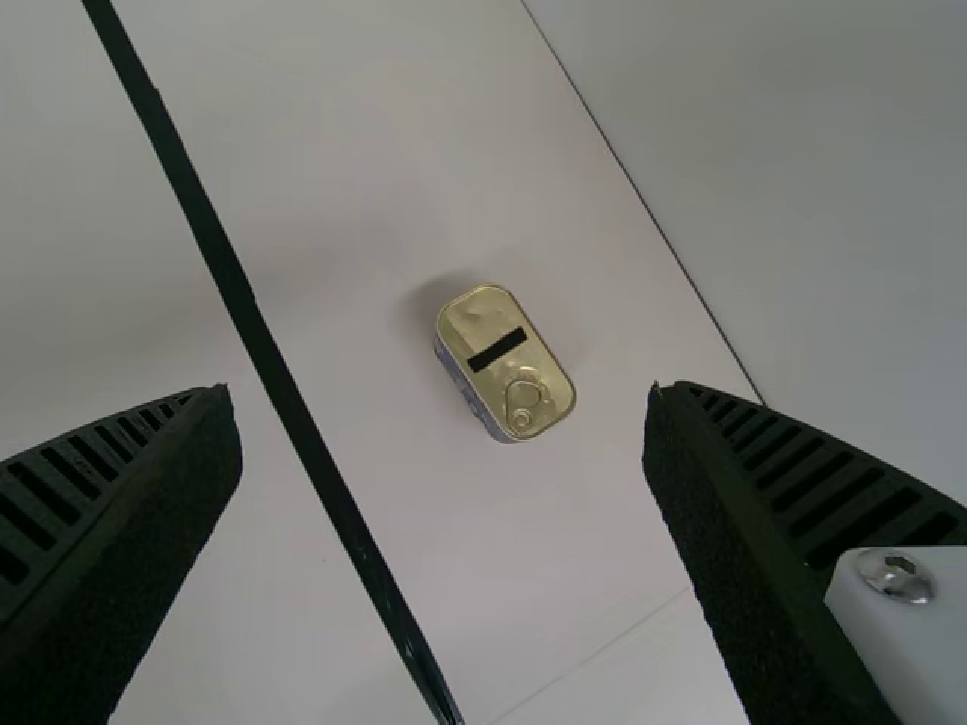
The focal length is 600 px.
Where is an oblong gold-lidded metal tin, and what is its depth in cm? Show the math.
Position in the image: (505, 366)
Edge pixels: (457, 298), (545, 430)
Size in pixels = sqrt((545 - 457)**2 + (430 - 298)**2) = 159 px
Physical size ~ 10.0 cm
Distance = focal length * physical size / size in pixels = 600 * 10.0 / 159 = 37.7 cm
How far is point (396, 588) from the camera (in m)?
0.374
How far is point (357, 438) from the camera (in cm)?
39.1
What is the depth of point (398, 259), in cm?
42.7
